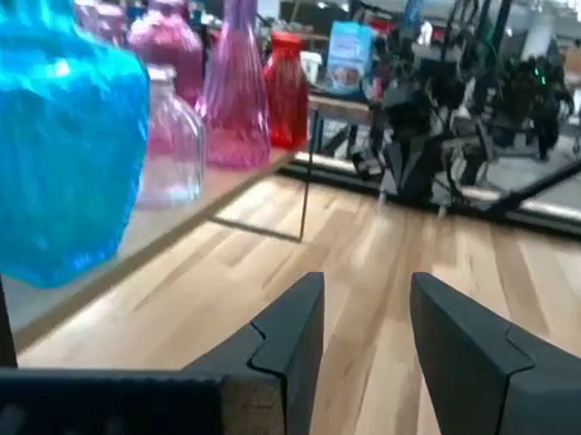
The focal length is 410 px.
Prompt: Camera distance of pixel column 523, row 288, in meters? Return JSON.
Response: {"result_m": 0.491}

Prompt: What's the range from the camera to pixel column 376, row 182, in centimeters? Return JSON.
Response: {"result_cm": 76.1}

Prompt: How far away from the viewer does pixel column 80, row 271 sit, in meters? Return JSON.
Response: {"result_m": 0.195}

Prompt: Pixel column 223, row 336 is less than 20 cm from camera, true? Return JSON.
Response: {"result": false}

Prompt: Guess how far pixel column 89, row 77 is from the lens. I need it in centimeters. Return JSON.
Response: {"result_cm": 16.0}

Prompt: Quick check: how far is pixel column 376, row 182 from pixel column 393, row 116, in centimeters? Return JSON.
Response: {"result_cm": 24.1}

